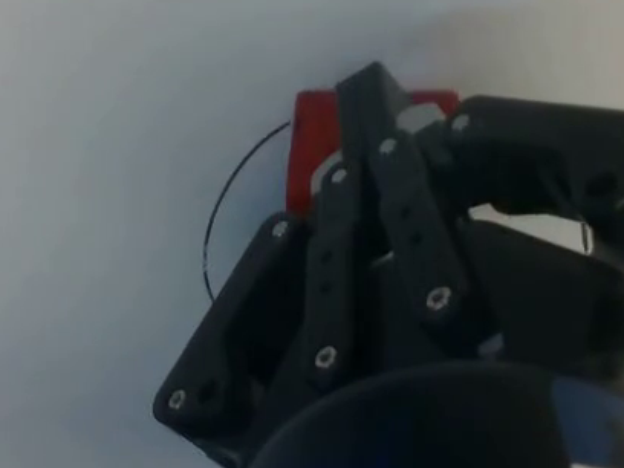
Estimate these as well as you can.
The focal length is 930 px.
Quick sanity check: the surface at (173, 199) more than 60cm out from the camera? No
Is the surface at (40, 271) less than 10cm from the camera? No
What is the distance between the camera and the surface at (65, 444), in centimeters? 40.9cm
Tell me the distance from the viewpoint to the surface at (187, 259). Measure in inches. 13.0in
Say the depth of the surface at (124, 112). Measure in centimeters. 29.2cm
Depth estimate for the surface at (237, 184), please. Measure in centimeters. 30.8cm
